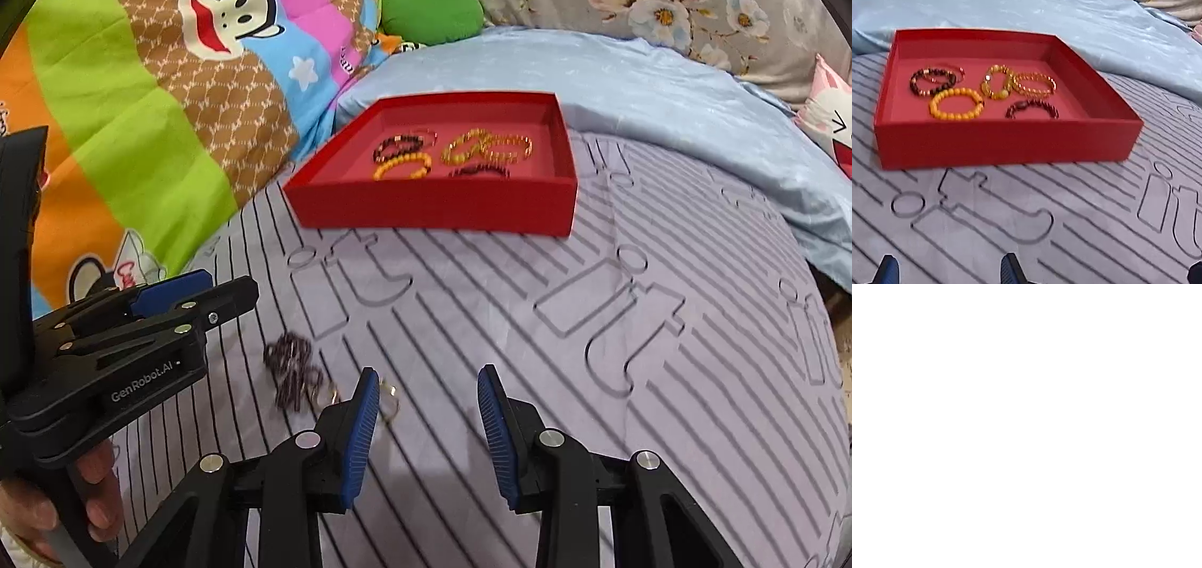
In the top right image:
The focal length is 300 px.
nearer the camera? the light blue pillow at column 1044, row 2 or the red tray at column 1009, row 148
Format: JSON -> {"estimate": "red tray"}
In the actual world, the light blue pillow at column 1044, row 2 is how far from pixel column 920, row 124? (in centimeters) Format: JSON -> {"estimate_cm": 65.6}
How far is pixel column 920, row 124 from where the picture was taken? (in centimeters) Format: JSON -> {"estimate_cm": 20.4}
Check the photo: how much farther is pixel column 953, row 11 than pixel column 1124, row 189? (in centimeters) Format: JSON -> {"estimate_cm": 24.4}
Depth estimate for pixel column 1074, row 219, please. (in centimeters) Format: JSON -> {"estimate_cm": 22.7}
